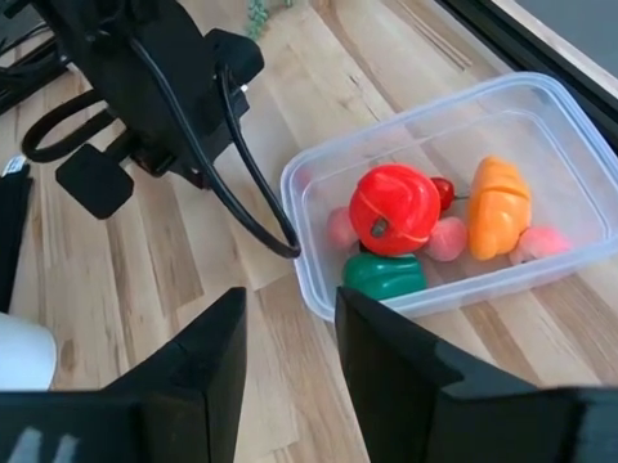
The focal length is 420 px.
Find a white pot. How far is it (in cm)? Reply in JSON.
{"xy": [18, 359], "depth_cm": 36.8}
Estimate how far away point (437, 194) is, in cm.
26.5
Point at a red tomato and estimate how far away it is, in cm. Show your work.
Location: (395, 198)
Opposite edges: (373, 250), (414, 169)
Span in the image = √((414 - 373)² + (250 - 169)²) = 91 px
Actual span ≈ 5.8 cm
Distance from the camera = focal length × actual span / span in the image = 420 × 5.8 / 91 = 26.8 cm
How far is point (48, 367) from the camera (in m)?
0.396
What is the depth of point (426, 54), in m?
0.390
